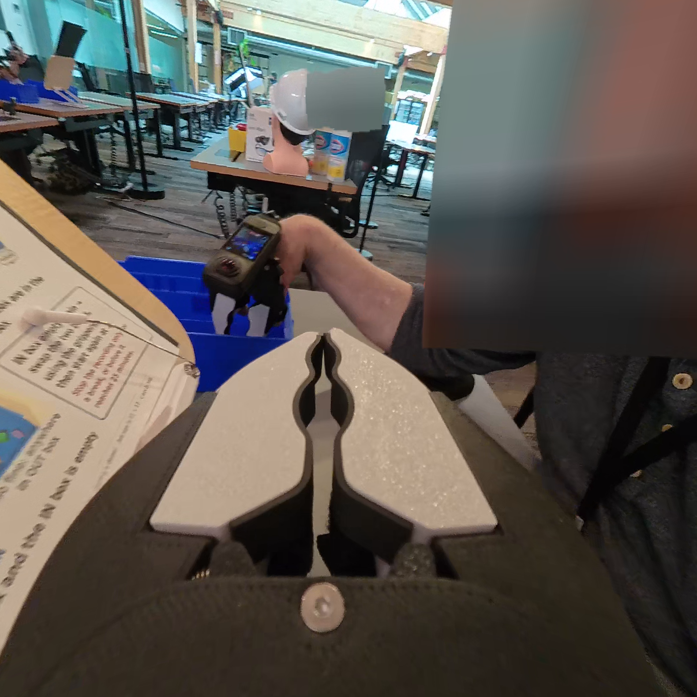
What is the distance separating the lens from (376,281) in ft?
1.633

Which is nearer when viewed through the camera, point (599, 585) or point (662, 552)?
point (599, 585)

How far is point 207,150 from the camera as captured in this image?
1.855 m

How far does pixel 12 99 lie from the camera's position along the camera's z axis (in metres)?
2.074

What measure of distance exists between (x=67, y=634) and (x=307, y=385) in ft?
0.215

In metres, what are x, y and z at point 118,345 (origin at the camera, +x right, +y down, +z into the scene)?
(-0.146, -0.002, 0.214)

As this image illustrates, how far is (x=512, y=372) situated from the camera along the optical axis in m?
2.148

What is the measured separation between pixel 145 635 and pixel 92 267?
0.263m

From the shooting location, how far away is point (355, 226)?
237.4cm

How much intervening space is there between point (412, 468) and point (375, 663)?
0.116 ft

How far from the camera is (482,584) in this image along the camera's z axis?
0.055 m

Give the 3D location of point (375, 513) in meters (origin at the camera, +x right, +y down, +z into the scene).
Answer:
(0.005, 0.031, 0.066)

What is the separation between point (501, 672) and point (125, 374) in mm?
226

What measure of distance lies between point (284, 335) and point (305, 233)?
14.7cm

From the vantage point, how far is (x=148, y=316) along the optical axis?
25.9 centimetres

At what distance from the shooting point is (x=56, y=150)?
3.362m

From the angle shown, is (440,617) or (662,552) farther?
(662,552)

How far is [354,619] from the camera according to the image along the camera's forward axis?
4.6 cm

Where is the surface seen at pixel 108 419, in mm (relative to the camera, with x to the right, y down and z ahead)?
(-130, 38, 180)

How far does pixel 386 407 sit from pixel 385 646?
5.1 cm

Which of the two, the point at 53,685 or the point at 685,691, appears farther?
the point at 685,691

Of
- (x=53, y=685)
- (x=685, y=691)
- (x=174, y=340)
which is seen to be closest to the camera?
(x=53, y=685)

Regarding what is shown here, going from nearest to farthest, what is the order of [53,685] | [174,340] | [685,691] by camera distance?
[53,685] < [174,340] < [685,691]
